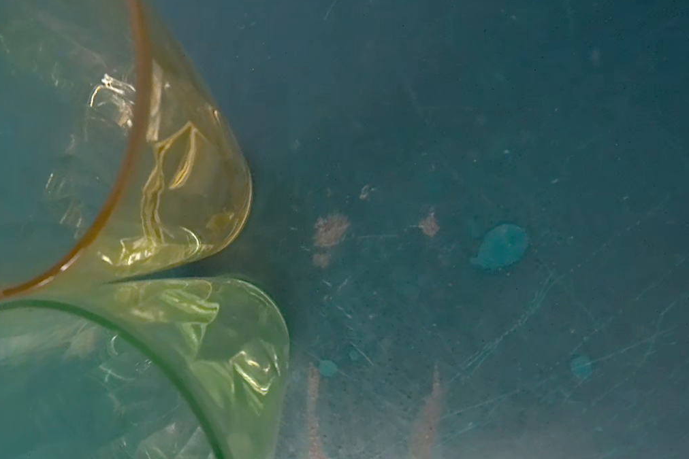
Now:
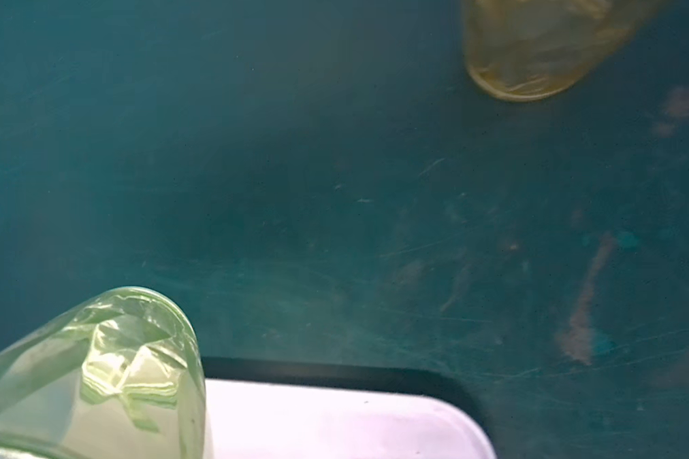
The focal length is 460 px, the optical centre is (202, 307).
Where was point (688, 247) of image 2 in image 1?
[376, 364]
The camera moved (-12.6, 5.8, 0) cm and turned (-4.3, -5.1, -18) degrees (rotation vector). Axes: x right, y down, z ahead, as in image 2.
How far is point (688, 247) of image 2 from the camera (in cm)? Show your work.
Same point in image 1: (376, 364)
Lens distortion: small
Corrected for the turn = (376, 364) rotated by (4.3, 5.1, 18) degrees = (400, 390)
Disparity in x = 400 - 688 = -288 px
Pixels from centre = 400 - 202 = 198 px
Depth = (focal length * move right - pixels from centre * move ahead) / disparity = (460 * (-12.6) - 198 * 0) / (-288) = (-5796 - 0) / (-288) = -5796 / (-288) = 20.1 cm
